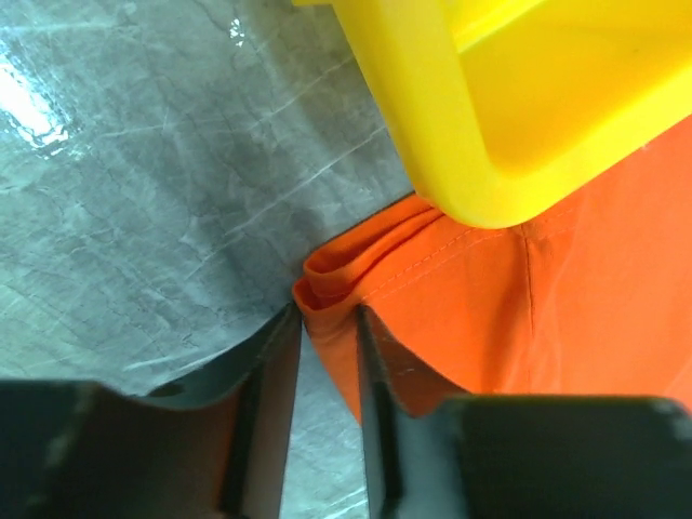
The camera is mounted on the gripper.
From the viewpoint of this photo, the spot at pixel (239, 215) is 0.13 m away.
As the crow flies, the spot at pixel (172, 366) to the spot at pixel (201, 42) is 0.10 m.
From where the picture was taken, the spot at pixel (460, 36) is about 0.12 m away.
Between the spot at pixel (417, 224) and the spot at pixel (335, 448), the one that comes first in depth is the spot at pixel (417, 224).
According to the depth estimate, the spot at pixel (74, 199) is 0.11 m from the camera.
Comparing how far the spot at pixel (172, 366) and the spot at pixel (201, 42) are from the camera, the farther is the spot at pixel (172, 366).
